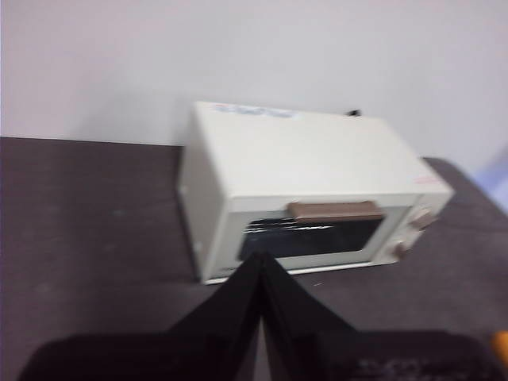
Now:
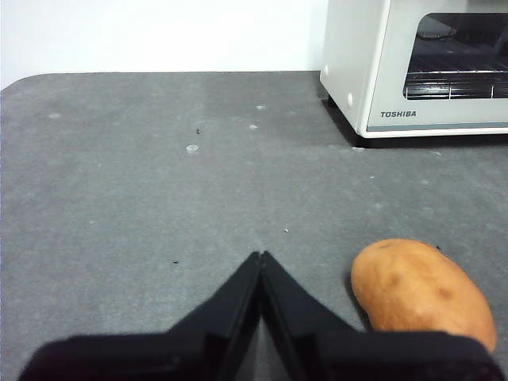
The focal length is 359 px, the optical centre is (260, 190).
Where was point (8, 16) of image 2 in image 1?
out of view
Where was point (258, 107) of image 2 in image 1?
[116, 212]
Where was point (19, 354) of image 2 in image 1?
out of view
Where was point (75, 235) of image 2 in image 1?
out of view
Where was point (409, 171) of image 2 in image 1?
hidden
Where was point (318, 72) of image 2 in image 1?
[181, 152]
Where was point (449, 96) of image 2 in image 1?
hidden
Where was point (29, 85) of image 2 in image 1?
out of view
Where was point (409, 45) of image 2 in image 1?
[241, 233]
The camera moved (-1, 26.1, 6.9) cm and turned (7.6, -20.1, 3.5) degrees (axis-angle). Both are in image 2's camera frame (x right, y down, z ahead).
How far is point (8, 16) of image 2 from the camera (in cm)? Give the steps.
In image 1: out of view, so can't triangulate
Depth ≈ 65.7 cm
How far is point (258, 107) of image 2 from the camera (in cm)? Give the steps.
In image 1: (116, 212)
Lens distortion: small
With the camera's turn undone = (116, 212) rotated by (-7.6, 20.1, -3.5) degrees = (251, 262)
Parallax in y = 262 − 107 = 155 px
Pixels from centre = 262 − 190 = 72 px
Depth = (focal length × move down − pixels from centre × move ahead) / parallax = (359 × 26.1 − 72 × 6.9) / 155 = (9369.9 − 496.8) / 155 = 8873.1 / 155 = 57.2 cm
